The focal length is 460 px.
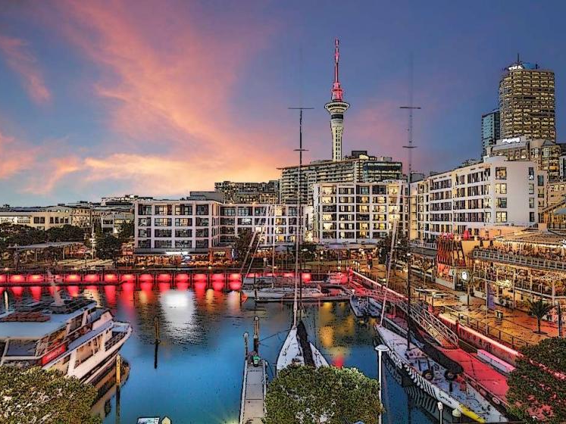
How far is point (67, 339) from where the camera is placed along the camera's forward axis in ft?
98.2

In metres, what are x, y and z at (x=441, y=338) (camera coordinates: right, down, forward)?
(11.75, 9.43, 34.14)

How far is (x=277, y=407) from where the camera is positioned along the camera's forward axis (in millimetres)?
14538

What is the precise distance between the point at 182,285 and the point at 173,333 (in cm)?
2566

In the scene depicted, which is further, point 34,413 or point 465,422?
point 465,422

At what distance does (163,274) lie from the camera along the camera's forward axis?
71.2 m

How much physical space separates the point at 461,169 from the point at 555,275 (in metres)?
39.1

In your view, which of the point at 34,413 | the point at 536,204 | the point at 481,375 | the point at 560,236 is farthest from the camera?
the point at 536,204

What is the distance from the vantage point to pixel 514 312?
135ft

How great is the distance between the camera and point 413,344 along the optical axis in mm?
34102

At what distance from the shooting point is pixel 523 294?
1669 inches

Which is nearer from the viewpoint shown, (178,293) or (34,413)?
(34,413)

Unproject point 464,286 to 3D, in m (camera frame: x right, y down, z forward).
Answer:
(20.57, 8.49, 52.24)

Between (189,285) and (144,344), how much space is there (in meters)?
28.7

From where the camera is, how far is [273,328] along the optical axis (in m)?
45.3

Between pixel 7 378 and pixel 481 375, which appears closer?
pixel 7 378

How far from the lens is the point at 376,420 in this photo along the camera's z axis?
15.3 meters

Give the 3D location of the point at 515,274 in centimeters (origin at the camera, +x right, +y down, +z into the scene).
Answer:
(2189, 589, 4327)

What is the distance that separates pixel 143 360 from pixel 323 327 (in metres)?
18.0

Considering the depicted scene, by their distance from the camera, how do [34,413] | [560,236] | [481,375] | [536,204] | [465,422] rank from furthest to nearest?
[536,204], [560,236], [481,375], [465,422], [34,413]

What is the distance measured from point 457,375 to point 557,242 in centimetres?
2186

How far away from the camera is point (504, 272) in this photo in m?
45.5

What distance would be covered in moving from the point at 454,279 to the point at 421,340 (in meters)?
20.4
